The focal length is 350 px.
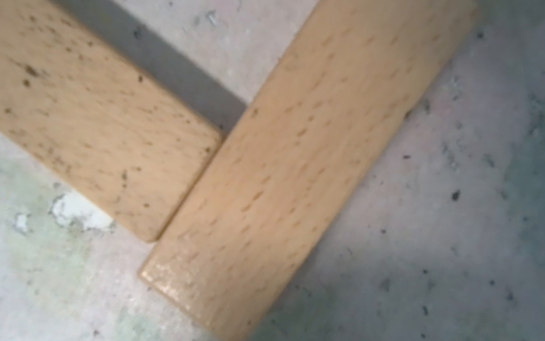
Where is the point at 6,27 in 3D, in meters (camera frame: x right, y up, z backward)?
(-0.061, 0.030, -0.084)

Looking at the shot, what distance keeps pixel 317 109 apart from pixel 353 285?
0.045 metres

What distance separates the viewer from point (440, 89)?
90 millimetres

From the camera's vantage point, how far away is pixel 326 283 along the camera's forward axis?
92 millimetres

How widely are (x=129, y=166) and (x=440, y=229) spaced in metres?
0.080

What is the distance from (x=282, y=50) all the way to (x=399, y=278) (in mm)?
64

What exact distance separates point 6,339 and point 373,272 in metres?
0.104

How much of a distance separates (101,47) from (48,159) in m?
0.027

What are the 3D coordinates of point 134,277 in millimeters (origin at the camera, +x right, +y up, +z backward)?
(-38, -28, -95)

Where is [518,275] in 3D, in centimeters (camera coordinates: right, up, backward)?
(6.6, -2.6, -8.9)

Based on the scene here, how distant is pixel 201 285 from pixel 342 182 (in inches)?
1.58

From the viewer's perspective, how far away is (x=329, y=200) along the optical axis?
79mm

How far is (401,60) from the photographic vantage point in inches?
3.07

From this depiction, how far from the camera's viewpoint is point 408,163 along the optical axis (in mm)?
91

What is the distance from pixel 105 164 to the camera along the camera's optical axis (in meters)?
0.083

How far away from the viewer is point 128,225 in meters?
0.082

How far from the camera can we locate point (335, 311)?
0.302 feet

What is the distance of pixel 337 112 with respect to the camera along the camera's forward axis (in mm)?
79
